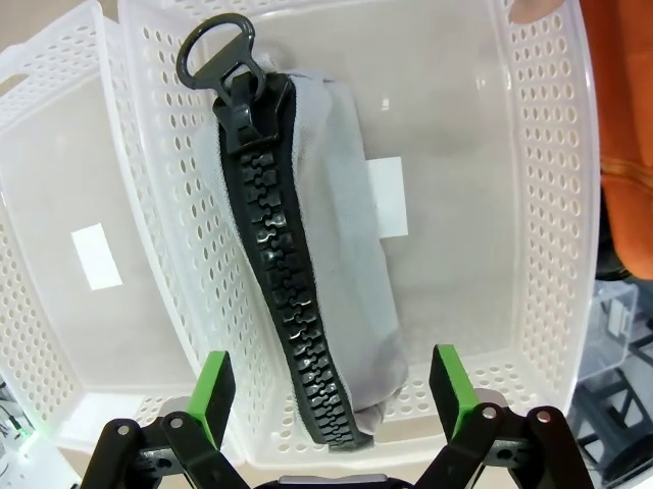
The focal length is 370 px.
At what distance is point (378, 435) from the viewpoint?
0.722 ft

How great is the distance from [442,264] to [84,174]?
0.261 meters

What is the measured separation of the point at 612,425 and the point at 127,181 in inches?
74.72

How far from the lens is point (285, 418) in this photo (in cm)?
23.7

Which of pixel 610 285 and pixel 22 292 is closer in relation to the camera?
pixel 22 292

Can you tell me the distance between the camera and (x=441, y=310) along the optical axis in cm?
24.6

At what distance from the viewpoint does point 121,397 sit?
0.281 meters

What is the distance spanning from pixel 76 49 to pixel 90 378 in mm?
286

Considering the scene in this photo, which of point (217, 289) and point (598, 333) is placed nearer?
point (217, 289)

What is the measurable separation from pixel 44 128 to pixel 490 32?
323 mm

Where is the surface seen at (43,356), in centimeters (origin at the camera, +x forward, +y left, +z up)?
(25.7, 26.4, -9.6)

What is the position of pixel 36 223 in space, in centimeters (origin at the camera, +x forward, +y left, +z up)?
(23.9, 24.6, 2.4)

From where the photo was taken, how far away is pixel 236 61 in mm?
130

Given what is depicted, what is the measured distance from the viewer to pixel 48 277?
0.254 metres

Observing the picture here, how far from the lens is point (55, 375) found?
0.266 m

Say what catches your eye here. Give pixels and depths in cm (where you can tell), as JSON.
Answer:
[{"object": "basket", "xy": [551, 204], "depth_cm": 18.6}, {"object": "pouch", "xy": [328, 254]}]

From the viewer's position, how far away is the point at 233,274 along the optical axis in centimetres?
22.2

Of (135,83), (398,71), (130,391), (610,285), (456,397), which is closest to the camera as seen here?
(456,397)
